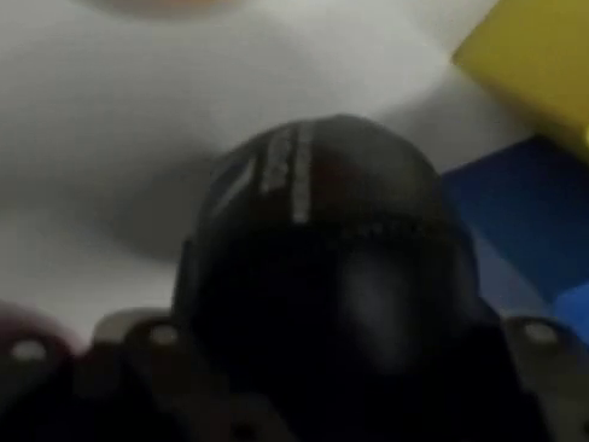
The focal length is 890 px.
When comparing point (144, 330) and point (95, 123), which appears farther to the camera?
point (95, 123)

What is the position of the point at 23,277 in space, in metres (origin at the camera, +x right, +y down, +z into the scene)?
(-0.067, 0.014, 0.211)

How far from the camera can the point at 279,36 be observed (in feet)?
0.660

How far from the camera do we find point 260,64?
0.665 ft

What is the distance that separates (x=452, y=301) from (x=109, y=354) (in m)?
0.052

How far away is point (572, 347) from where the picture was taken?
0.436 feet

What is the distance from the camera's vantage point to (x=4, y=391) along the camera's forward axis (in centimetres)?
10.7

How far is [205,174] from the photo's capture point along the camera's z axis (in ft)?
0.692

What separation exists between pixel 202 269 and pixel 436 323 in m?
0.036

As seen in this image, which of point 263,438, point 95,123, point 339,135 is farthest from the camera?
point 95,123

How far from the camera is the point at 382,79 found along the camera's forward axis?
0.211 m

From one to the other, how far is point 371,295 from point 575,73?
2.80 inches

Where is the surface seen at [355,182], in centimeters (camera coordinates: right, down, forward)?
(0.9, -0.6, 14.2)

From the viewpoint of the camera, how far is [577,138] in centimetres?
17.5

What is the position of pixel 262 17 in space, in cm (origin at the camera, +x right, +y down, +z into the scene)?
(-0.7, -4.6, 19.8)

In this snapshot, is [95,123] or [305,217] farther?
[95,123]

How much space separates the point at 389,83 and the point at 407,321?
0.091 meters

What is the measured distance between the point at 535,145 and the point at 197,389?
0.443 ft

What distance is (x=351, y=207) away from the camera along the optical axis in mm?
137

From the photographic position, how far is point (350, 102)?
0.212 m

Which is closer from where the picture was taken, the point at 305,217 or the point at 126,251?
the point at 305,217

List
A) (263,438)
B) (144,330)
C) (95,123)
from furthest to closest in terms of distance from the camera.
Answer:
(95,123) > (144,330) > (263,438)
